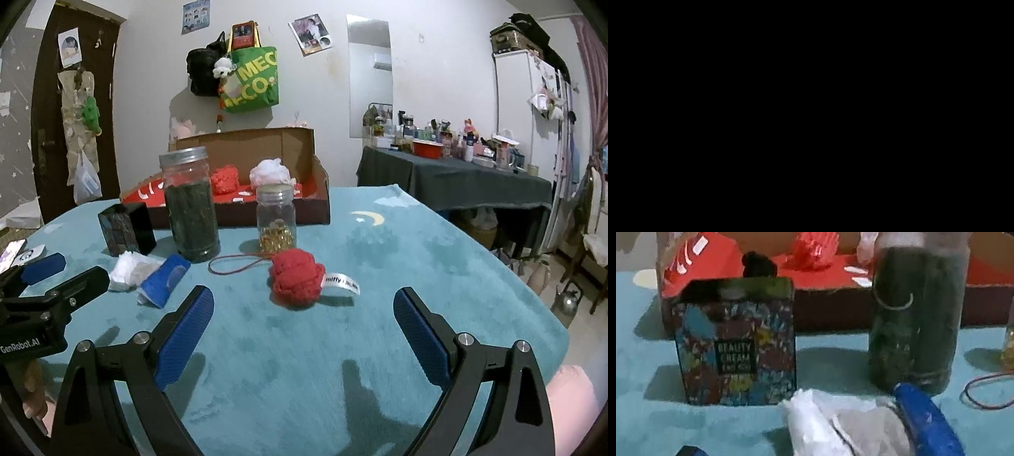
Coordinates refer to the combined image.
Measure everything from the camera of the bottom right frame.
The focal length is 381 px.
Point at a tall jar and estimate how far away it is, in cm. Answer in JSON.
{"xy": [922, 288], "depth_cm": 20.3}
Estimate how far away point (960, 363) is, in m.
0.275
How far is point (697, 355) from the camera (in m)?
0.192
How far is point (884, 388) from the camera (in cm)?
23.6
